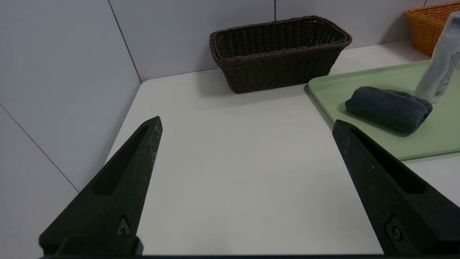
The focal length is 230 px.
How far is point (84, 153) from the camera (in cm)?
39.7
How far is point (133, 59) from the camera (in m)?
0.648
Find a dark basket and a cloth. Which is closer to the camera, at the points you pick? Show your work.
Dark basket: pixel (278, 52), depth ≈ 46.3 cm
Cloth: pixel (389, 109), depth ≈ 37.9 cm
Depths: 37.9 < 46.3
Closer to the camera: cloth
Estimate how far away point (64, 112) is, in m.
0.363
